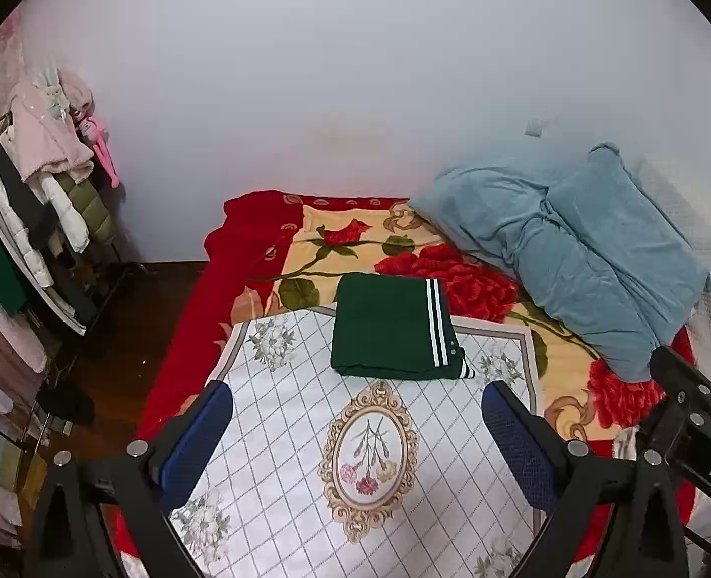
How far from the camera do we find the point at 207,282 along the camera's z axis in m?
0.908

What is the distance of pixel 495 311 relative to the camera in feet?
2.735

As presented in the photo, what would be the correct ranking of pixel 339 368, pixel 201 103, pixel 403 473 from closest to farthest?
pixel 403 473, pixel 339 368, pixel 201 103

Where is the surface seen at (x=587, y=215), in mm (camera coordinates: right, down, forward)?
(721, -230, 725)

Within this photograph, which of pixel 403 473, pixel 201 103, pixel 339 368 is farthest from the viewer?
pixel 201 103

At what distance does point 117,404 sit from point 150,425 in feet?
2.598

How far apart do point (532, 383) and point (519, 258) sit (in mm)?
368

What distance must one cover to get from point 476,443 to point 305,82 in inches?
48.85

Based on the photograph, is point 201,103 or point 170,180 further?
point 170,180

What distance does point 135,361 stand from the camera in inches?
47.09

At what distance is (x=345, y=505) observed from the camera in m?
0.497

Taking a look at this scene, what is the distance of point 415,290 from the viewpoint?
2.635 feet

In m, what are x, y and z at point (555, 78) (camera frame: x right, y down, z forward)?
(0.772, -0.808, 0.772)

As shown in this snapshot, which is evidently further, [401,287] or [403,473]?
[401,287]

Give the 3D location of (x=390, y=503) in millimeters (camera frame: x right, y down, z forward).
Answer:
(74, 433, 504)

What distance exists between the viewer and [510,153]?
1046 millimetres

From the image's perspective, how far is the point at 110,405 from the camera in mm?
1012

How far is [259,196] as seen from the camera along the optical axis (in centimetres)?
125.3

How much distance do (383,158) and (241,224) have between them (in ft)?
2.056

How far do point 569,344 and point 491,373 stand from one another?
294mm

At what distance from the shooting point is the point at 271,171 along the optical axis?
120.1 cm

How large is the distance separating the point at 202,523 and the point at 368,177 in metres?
1.278

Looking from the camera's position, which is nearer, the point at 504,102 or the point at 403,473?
the point at 403,473
